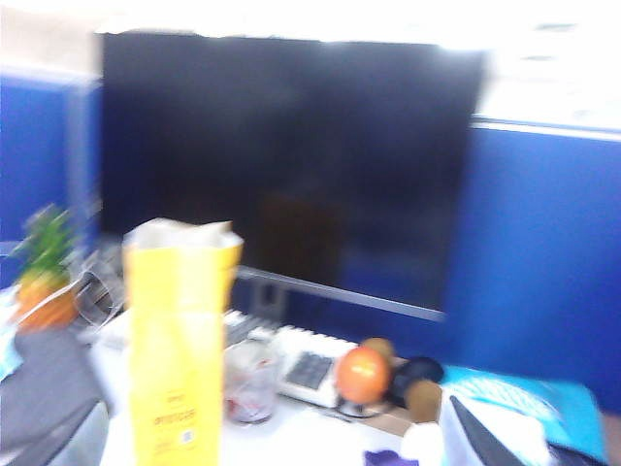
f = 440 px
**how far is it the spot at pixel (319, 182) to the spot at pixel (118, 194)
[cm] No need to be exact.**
37 cm

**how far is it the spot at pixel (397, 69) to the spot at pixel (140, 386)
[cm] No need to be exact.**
48 cm

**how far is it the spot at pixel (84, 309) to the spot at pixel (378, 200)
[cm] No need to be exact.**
60 cm

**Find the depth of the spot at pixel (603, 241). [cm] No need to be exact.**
64 cm

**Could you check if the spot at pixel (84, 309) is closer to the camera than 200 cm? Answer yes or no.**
yes

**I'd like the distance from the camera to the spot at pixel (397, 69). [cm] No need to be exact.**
57 cm

